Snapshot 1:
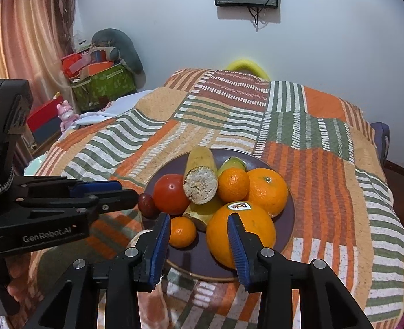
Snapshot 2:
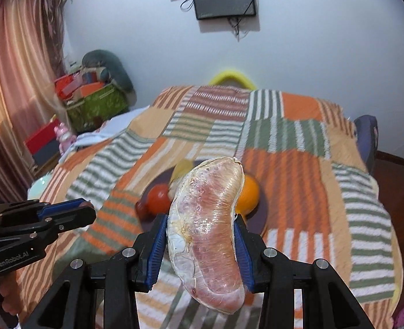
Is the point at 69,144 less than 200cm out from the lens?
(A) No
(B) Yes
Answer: B
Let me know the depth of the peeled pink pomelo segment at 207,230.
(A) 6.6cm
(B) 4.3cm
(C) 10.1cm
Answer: C
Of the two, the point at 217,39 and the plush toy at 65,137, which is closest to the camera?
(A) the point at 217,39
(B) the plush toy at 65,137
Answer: B
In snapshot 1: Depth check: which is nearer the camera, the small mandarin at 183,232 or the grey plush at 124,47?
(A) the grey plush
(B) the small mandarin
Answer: B
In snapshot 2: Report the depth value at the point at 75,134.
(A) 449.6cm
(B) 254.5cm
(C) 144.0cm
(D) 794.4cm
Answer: C
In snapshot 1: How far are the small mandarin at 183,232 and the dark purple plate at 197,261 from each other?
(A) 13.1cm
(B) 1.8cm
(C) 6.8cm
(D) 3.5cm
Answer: D
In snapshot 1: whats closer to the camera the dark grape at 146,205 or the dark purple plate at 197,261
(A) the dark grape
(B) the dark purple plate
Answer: B
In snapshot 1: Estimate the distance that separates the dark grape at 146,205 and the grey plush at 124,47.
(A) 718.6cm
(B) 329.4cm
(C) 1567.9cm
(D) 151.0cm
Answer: D
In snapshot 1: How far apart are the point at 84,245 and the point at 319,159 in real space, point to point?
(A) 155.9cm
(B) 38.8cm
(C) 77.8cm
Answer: B
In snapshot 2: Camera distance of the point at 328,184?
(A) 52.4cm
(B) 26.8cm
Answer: B
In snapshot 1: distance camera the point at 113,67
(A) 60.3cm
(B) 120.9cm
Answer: B
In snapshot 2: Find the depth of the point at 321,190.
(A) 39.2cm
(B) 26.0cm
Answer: B
